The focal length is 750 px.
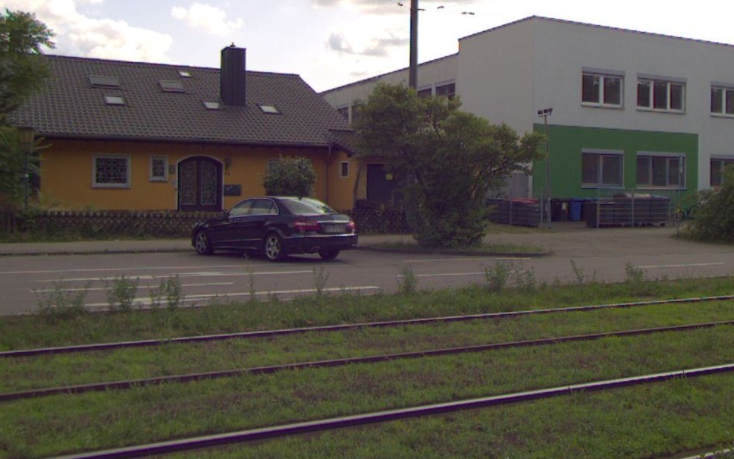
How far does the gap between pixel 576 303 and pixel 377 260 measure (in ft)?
21.8

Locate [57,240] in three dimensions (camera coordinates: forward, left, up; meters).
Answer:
(19.82, 8.16, -0.27)

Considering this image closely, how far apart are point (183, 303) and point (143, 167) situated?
2242cm

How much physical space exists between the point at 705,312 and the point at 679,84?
33.3m

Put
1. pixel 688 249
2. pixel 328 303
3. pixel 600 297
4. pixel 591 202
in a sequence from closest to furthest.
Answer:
1. pixel 328 303
2. pixel 600 297
3. pixel 688 249
4. pixel 591 202

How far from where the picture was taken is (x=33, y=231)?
2102 centimetres

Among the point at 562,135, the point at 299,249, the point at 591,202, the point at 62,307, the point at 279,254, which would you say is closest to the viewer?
the point at 62,307

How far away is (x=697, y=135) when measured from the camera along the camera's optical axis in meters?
39.6

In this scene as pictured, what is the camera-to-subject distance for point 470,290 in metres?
10.1

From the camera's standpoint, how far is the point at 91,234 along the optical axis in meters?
21.5

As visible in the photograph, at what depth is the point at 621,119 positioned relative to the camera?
37.1 metres

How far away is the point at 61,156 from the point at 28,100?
2.87 meters

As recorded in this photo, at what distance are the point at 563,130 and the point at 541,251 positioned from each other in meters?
17.7

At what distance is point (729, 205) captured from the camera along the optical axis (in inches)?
1002

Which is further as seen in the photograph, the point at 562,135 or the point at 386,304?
the point at 562,135

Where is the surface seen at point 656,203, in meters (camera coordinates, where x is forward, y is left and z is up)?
(32.54, -12.68, 1.08)

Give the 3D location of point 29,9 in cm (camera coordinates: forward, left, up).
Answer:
(2515, 1150, 719)

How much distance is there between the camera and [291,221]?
16291 millimetres

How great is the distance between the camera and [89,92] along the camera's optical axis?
31.4 metres

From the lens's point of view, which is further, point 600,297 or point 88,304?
point 600,297

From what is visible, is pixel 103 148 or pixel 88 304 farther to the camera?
pixel 103 148

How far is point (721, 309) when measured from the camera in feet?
30.9

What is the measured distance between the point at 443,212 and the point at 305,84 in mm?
19879
